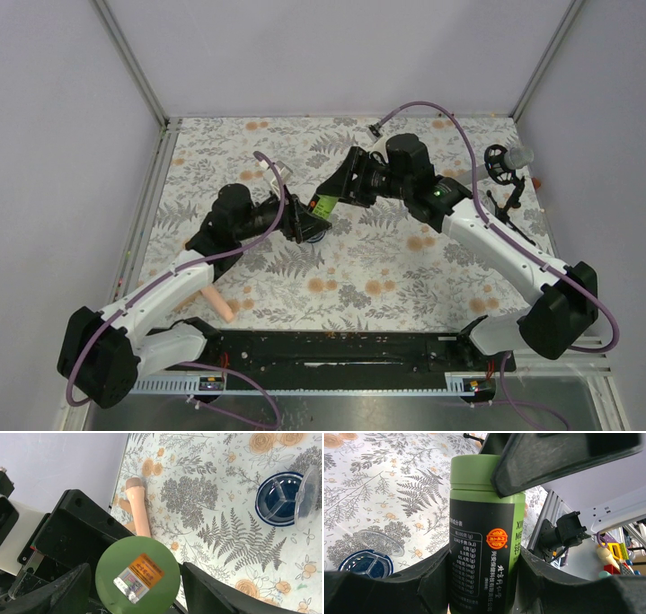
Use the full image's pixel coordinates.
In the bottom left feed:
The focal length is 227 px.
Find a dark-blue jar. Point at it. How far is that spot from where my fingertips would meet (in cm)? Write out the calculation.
Where the fingertips would meet: at (136, 567), depth ≈ 14.9 cm
Dark-blue jar: at (278, 499), depth ≈ 31.7 cm
Ahead = object depth - fingertip depth = 31.7 - 14.9 = 16.8 cm
Right of the fingertips ≈ 20.0 cm
Down from the fingertips ≈ -7.5 cm
Total distance = √(ahead² + right² + down²) = √(16.8² + 20.0² + (-7.5)²) = 27.2 cm
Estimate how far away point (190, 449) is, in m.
0.453
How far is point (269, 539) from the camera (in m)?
0.334
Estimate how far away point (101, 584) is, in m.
0.141
